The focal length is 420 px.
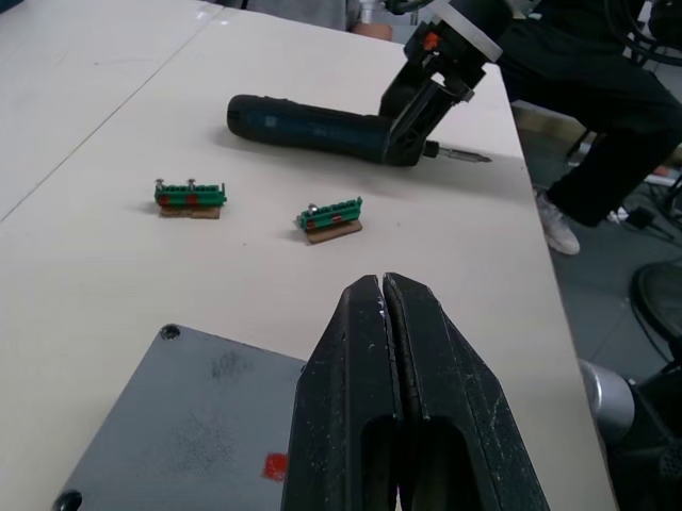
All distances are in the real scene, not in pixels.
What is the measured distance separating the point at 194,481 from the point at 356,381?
115mm

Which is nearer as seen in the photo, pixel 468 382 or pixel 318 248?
pixel 468 382

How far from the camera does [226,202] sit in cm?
32.3

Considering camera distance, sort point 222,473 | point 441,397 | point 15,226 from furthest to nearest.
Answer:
point 15,226
point 222,473
point 441,397

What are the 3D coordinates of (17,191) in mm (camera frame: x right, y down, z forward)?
(-234, -46, 298)

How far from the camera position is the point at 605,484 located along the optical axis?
22.3cm

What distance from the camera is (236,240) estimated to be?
0.978 feet

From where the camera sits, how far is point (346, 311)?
76mm

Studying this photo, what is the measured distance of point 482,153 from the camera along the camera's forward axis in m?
0.43

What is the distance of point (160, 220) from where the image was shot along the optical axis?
0.984ft

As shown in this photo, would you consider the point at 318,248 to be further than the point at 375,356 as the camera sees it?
Yes

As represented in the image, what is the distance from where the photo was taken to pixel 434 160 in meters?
0.41

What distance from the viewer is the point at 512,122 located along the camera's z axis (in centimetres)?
49.3

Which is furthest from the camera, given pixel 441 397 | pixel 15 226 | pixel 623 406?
pixel 623 406

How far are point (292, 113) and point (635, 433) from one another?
39.8 cm

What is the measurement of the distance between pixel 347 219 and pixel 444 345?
0.848 feet

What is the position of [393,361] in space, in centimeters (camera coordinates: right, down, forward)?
(0.8, 1.7, 6.7)

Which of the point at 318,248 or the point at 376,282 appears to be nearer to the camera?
the point at 376,282

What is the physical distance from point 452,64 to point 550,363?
23.4 centimetres

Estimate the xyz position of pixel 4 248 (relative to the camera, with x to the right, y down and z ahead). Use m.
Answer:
(-0.215, -0.004, 0.263)

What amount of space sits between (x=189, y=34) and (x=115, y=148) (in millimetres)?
260

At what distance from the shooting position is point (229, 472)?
14.8 cm

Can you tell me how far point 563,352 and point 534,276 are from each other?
0.220 ft
